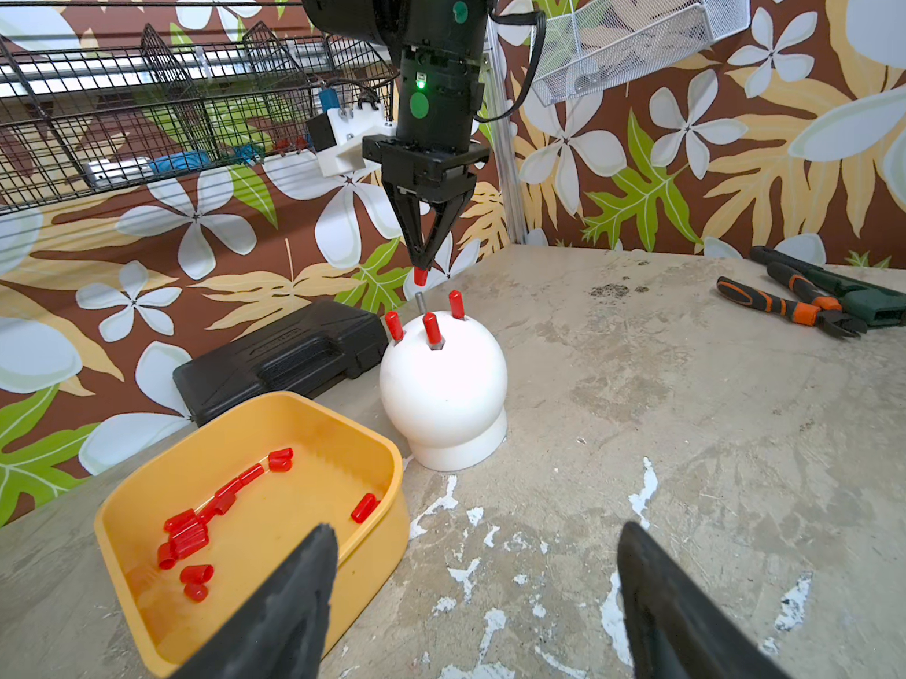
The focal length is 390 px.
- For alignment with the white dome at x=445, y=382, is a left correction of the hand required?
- Yep
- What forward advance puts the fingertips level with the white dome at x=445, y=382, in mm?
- 194 millimetres
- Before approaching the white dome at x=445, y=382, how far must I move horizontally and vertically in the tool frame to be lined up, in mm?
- Left 27 millimetres, down 88 millimetres
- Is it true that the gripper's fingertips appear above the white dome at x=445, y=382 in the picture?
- Nope
